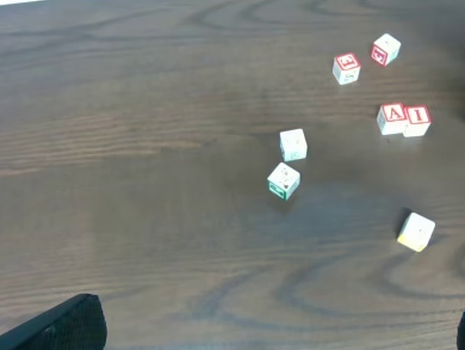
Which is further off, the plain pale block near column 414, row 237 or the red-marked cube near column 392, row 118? The red-marked cube.
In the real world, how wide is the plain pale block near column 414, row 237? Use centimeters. 3.3 centimeters.
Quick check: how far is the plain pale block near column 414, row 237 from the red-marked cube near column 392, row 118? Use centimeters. 16.4 centimeters.
